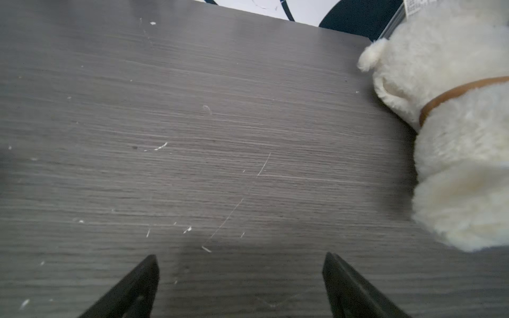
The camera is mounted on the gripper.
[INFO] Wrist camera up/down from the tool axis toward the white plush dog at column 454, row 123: up
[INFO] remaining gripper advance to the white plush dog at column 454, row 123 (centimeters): 7.5
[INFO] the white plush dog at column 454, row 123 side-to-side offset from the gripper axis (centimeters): right: 16.0
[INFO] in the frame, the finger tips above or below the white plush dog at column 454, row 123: below
